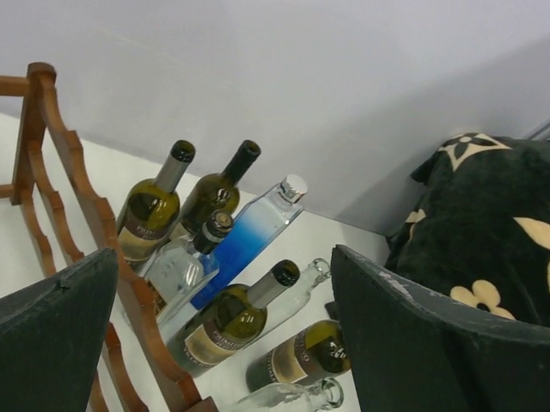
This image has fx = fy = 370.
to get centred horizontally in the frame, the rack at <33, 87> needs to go right.
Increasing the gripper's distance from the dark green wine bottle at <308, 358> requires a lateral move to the left.
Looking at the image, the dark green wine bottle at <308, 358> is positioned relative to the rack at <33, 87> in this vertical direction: down.
